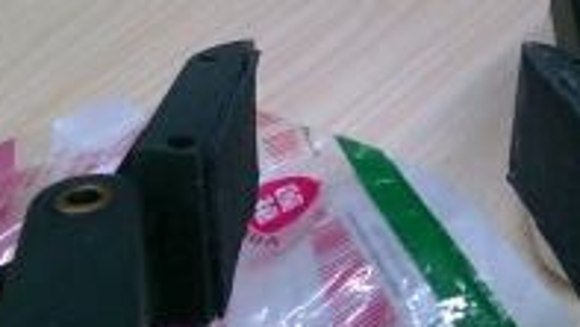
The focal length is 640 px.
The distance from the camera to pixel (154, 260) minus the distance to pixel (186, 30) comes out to -20.7 cm.
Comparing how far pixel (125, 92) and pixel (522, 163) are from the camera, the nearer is pixel (522, 163).
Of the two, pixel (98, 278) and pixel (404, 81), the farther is pixel (404, 81).
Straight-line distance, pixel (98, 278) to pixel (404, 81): 20.6 cm.
